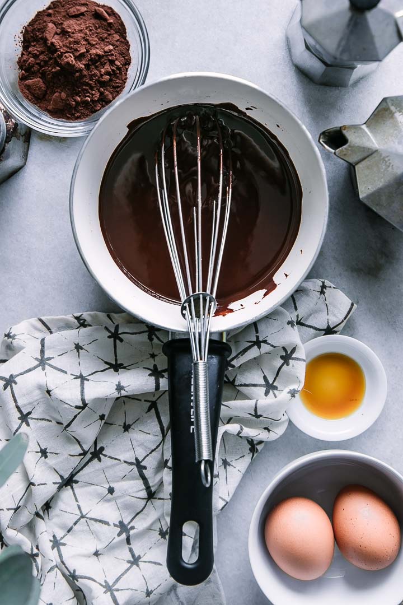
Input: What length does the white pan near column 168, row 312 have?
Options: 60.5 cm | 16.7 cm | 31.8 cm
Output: 31.8 cm
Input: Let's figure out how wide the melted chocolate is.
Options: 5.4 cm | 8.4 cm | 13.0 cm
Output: 13.0 cm
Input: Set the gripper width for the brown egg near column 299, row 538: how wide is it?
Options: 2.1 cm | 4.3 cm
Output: 4.3 cm
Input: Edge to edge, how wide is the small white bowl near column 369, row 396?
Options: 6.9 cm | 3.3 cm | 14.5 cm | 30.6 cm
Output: 6.9 cm
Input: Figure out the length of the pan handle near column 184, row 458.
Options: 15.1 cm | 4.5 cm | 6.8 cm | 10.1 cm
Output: 15.1 cm
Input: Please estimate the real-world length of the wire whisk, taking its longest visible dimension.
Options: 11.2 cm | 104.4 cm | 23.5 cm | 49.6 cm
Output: 23.5 cm
